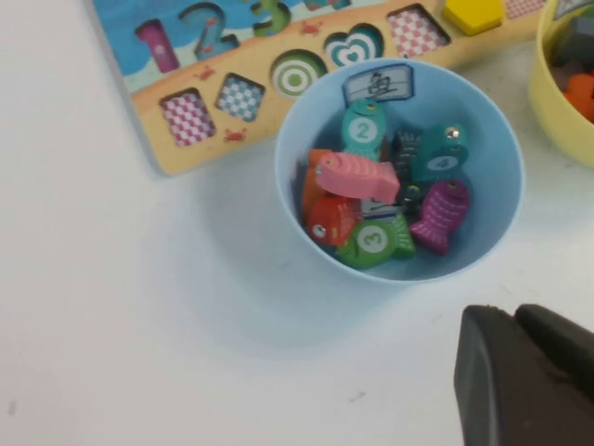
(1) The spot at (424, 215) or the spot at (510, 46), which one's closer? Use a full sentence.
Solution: Checking the spot at (510, 46) against the spot at (424, 215), the one with less depth is the spot at (424, 215).
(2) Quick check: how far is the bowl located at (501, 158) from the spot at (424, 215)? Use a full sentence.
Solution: Going straight from the bowl located at (501, 158) to the spot at (424, 215) covers 4.7 cm.
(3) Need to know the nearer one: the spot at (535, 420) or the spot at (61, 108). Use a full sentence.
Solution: In this photo, of the spot at (535, 420) and the spot at (61, 108), the one closer to the camera is the spot at (535, 420).
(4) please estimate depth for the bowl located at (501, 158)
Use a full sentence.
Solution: The bowl located at (501, 158) is at a depth of 27.8 cm.
